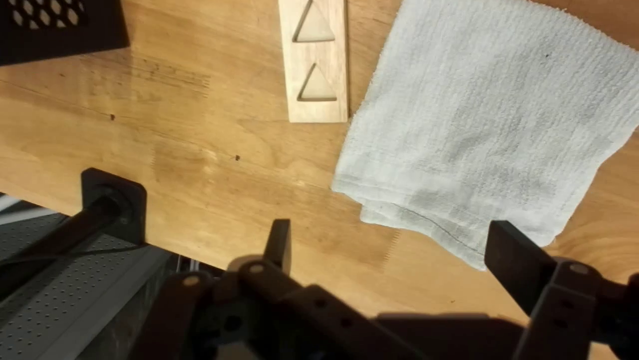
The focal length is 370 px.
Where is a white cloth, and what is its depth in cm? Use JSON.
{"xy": [497, 113], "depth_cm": 29.7}
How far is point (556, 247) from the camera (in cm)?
35.1
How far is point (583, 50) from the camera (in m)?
0.266
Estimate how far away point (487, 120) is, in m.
0.301
